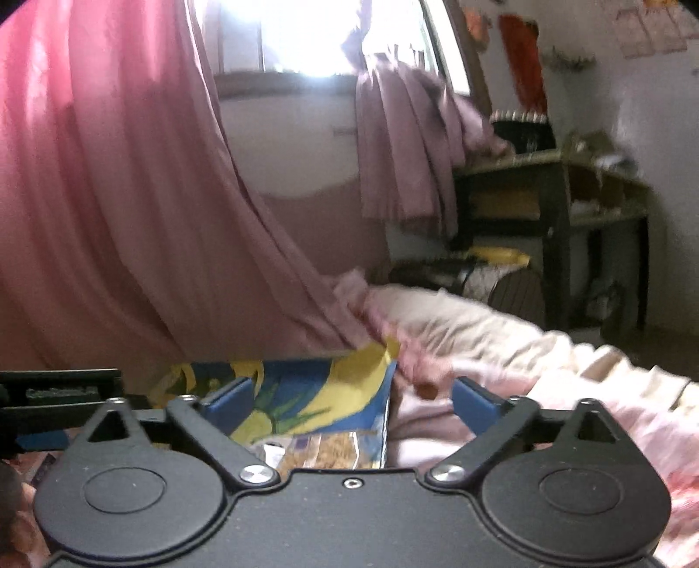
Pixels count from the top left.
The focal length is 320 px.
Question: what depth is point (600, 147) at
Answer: 103.6 centimeters

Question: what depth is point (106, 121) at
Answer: 38.6 centimeters

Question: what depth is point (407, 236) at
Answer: 83.5 centimeters

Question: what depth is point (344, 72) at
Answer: 71.5 centimeters

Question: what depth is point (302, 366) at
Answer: 42.0 centimeters

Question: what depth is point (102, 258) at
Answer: 46.5 centimeters

